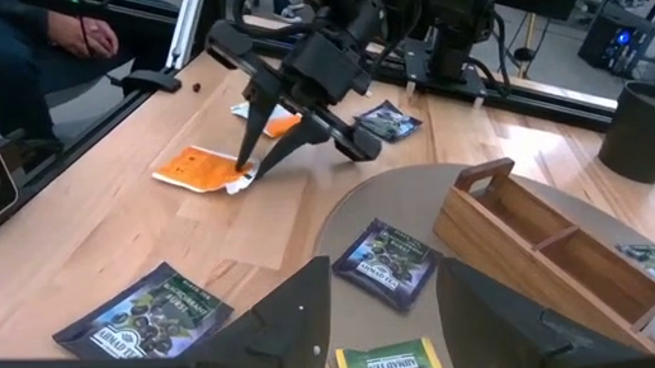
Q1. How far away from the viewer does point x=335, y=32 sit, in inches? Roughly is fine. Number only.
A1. 14

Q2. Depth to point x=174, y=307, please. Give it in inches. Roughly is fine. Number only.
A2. 10

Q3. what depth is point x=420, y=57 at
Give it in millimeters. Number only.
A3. 675

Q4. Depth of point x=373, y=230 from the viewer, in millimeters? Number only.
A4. 345

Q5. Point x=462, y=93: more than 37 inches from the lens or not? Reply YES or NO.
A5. NO

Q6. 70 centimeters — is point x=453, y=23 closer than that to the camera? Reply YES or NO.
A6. YES

